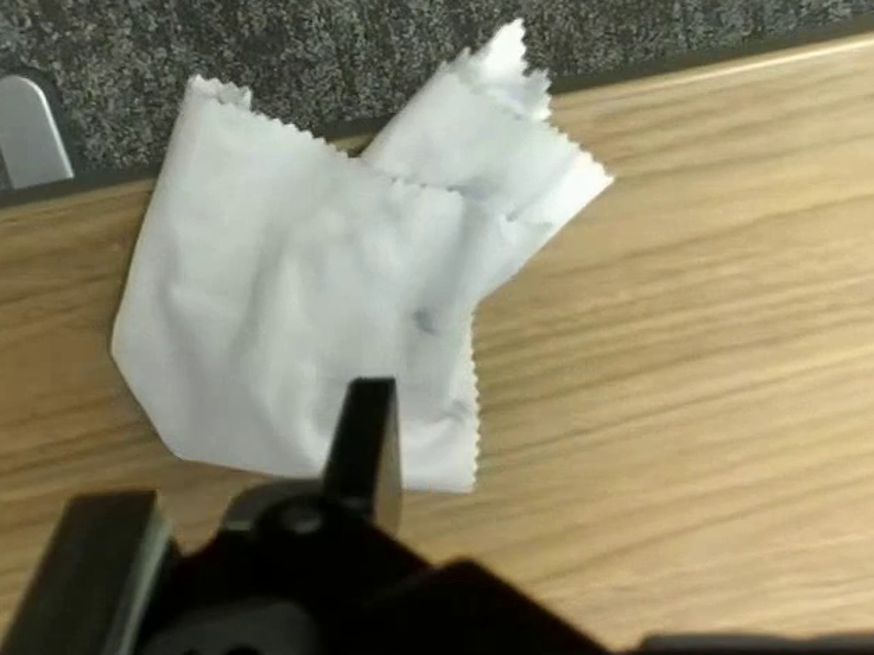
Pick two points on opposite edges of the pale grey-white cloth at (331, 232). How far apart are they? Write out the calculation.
Physical size ≈ 9.0 cm
Edge pixels: (160, 176), (499, 287)
Size in pixels = √((499 − 160)² + (287 − 176)²) = 357 px
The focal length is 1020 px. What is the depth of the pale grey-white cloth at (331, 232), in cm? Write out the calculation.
Depth = focal length × physical size ÷ size in pixels = 1020 × 9.0 ÷ 357 = 25.7 cm
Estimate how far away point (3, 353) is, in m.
0.276
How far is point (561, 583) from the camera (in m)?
0.313
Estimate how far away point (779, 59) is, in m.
0.254
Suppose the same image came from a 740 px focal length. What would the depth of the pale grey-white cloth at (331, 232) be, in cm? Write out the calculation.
Depth = focal length × physical size ÷ size in pixels = 740 × 9.0 ÷ 357 = 18.7 cm
